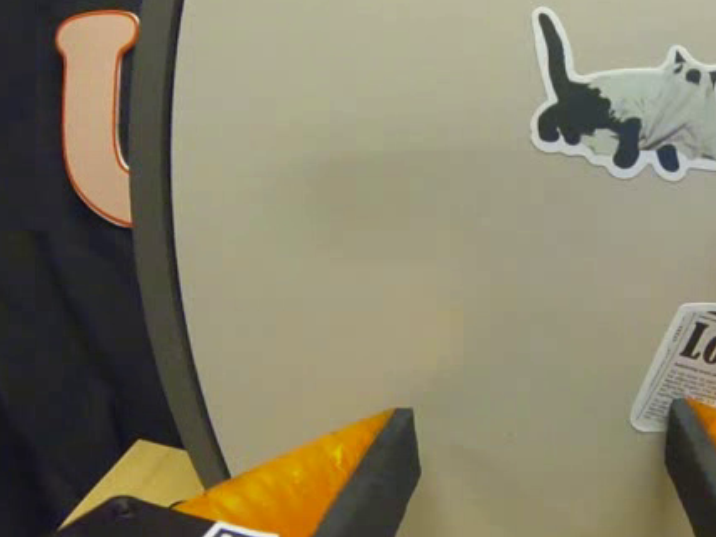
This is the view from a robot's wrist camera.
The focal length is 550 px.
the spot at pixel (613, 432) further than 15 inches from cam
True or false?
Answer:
False.
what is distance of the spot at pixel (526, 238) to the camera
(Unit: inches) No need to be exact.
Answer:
I'd estimate 6 inches.
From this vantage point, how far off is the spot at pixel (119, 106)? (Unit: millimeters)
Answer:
The camera is 607 millimeters from the spot at pixel (119, 106).
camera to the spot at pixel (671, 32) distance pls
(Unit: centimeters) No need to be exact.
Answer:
Estimated at 11 centimeters.
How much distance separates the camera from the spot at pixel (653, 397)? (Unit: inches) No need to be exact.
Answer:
That's 6 inches.
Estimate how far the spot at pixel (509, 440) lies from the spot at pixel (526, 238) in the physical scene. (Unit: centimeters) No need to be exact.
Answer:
About 8 centimeters, straight-line.
